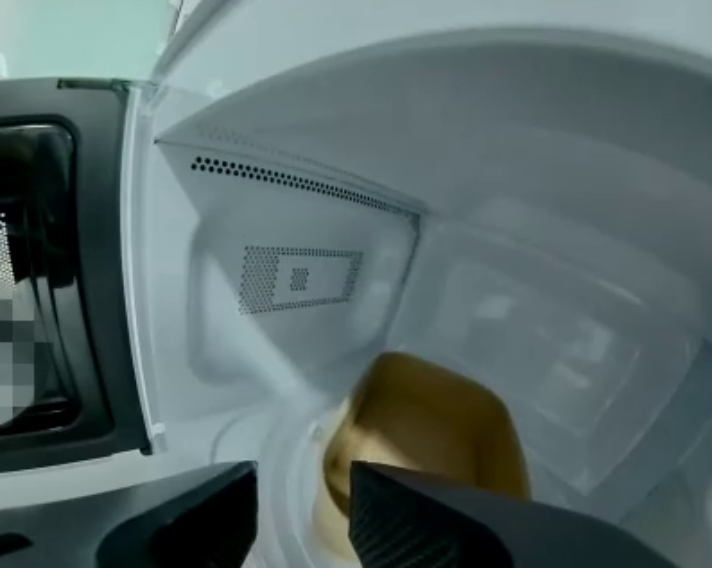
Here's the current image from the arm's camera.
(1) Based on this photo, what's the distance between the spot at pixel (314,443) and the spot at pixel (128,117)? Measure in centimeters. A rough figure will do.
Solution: I'd say 23 cm.
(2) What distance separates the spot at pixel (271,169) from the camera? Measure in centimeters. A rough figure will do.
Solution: Somewhere near 14 cm.
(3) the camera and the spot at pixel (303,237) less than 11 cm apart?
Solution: No.
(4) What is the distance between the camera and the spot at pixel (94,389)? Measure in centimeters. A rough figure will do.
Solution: Close to 11 cm.
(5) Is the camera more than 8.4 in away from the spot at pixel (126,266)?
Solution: No.
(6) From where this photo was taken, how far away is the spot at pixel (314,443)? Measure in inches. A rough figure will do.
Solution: 7 in.
